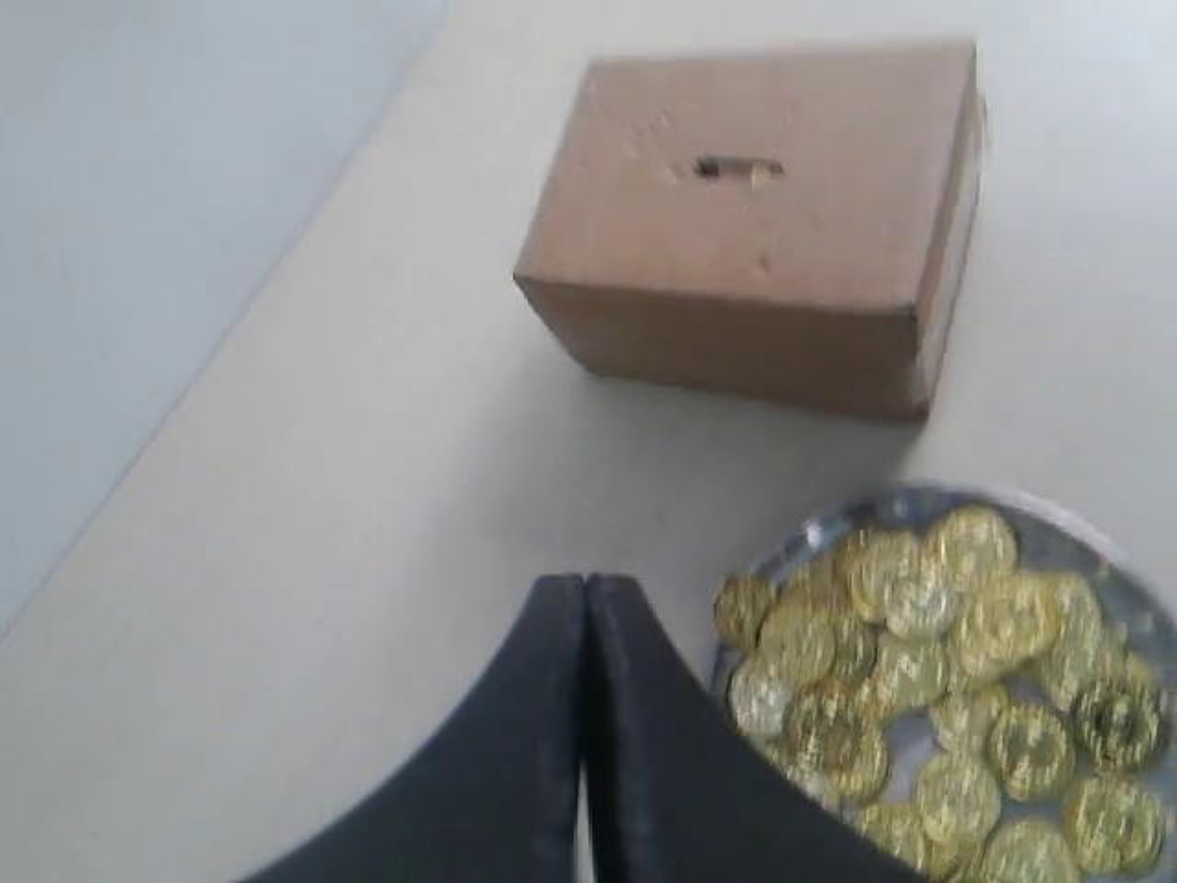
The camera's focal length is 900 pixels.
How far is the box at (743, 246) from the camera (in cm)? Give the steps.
Actual span ≈ 16.9 cm
Endpoints: (720, 391), (775, 53)
Apparent span = √((775 − 720)² + (391 − 53)²) = 342 px
Distance from the camera = focal length × actual span / apparent span = 900 × 16.9 / 342 = 44.5 cm
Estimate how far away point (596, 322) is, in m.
0.464
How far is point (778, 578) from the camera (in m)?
0.432
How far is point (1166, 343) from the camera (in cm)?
42.1
